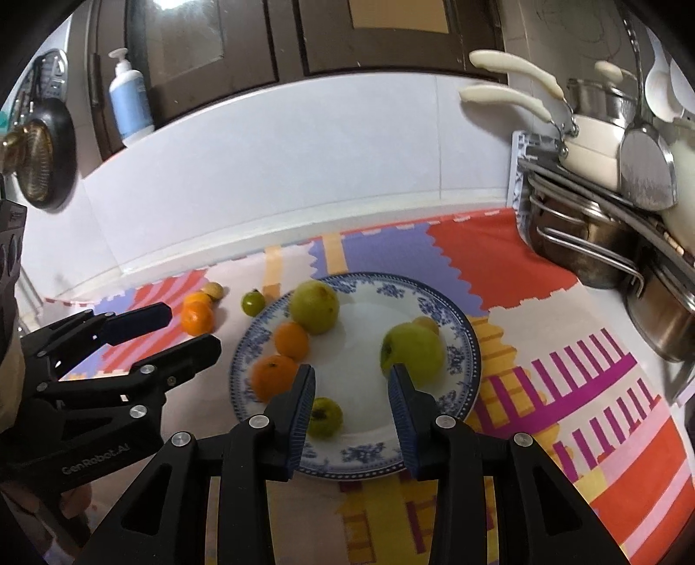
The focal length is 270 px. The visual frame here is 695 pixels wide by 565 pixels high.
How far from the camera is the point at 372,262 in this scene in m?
0.34

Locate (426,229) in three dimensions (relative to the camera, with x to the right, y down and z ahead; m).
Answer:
(0.111, -0.103, 0.378)

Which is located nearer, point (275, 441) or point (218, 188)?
point (275, 441)

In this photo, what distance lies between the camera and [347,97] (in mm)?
273

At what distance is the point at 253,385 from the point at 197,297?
0.17 metres

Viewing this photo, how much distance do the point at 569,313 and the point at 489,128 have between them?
0.955ft

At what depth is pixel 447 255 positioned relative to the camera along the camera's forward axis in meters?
0.34

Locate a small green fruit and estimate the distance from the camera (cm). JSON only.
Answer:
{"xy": [325, 416], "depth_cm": 17.2}

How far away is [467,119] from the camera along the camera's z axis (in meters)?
0.30

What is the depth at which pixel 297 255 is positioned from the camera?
0.37 metres

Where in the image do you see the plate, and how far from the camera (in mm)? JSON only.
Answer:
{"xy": [461, 348], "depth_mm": 210}

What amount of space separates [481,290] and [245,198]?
1.094 ft

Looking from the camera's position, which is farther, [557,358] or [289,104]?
[289,104]

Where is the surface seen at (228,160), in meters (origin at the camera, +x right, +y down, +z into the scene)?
(-0.167, -0.189, 0.302)

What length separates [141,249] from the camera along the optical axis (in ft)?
1.17

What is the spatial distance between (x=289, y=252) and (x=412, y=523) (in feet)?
1.16

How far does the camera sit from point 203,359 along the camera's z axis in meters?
0.12

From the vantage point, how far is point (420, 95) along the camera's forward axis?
0.28 meters
